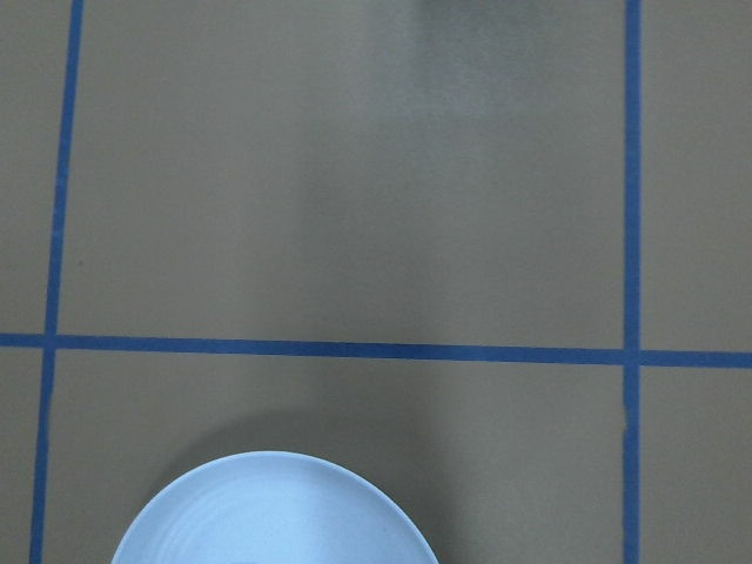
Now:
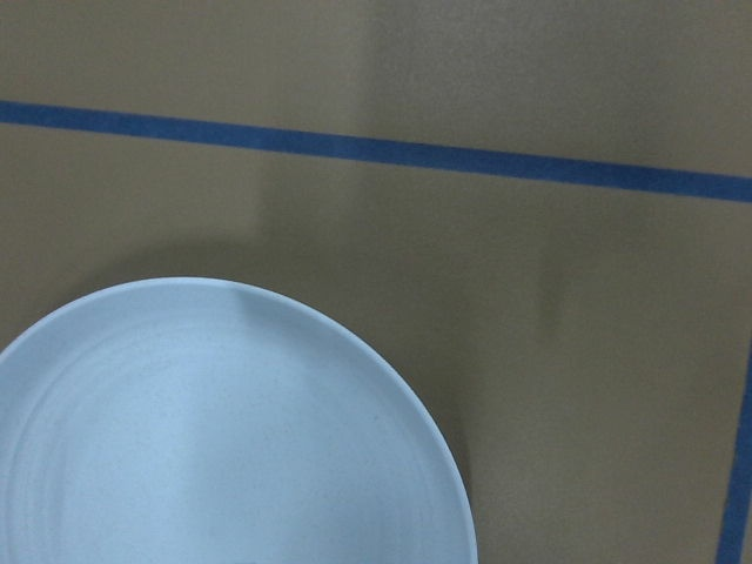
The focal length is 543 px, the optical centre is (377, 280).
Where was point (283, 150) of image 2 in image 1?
[308, 355]
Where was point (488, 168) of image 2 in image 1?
[439, 356]
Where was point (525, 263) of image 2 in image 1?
[471, 415]
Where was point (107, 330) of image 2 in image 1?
[205, 486]
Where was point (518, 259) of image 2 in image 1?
[466, 412]
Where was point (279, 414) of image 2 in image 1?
[320, 532]
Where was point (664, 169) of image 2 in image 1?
[550, 347]
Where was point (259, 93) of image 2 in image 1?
[290, 320]
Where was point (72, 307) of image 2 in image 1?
[184, 475]
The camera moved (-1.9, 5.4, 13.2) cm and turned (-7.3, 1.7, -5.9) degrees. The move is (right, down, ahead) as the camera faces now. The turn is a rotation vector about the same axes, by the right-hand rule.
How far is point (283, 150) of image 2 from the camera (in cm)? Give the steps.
Same point in image 1: (308, 355)
Lens distortion: small
With the camera's turn undone = (308, 355) rotated by (7.3, -1.7, 5.9) degrees = (288, 277)
Disparity in y = 277 - 150 = 127 px
Pixels from centre = 277 - 280 = -3 px
Depth = (focal length · move down - pixels from centre · move ahead) / disparity = (543 · 5.4 - (-3) · 13.2) / 127 = (2932.2 - (-39.6)) / 127 = 2971.8 / 127 = 23.4 cm
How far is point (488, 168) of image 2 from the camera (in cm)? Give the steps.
Same point in image 1: (439, 356)
Lens distortion: small
With the camera's turn undone = (439, 356) rotated by (7.3, -1.7, 5.9) degrees = (418, 291)
Disparity in y = 291 - 168 = 123 px
Pixels from centre = 291 - 280 = 11 px
Depth = (focal length · move down - pixels from centre · move ahead) / disparity = (543 · 5.4 - 11 · 13.2) / 123 = (2932.2 - 145.2) / 123 = 2787 / 123 = 22.7 cm
